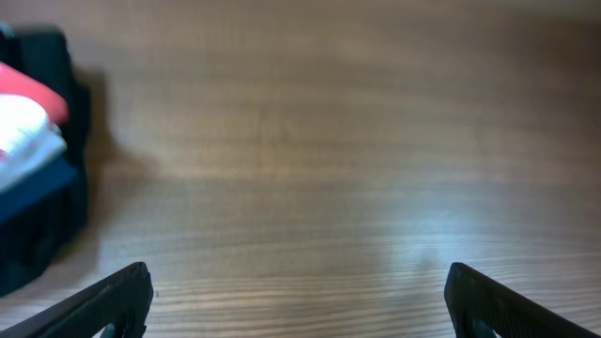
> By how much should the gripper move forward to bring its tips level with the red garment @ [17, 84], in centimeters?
14.8
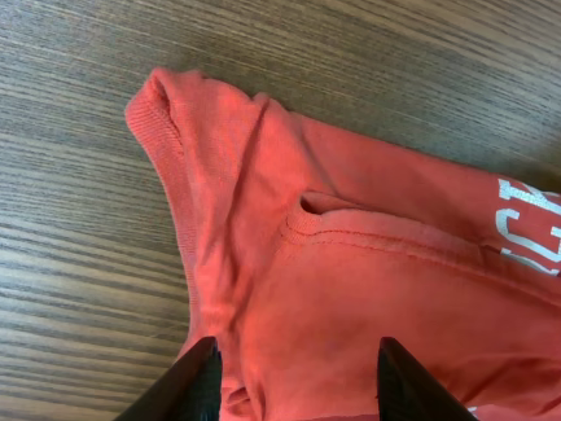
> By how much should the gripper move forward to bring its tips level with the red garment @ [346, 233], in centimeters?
8.7
